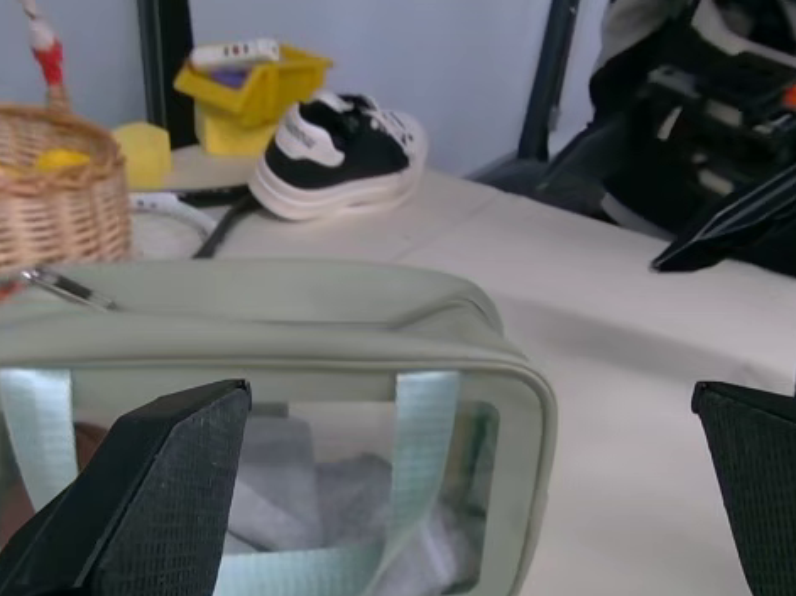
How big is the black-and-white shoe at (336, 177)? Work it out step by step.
Physical size ≈ 14.7 cm
Edges: (317, 219), (371, 101)
Size in pixels = √((371 - 317)² + (219 - 101)²) = 130 px
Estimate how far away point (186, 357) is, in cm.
23.8
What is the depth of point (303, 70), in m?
0.844
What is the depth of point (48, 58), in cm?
52.0
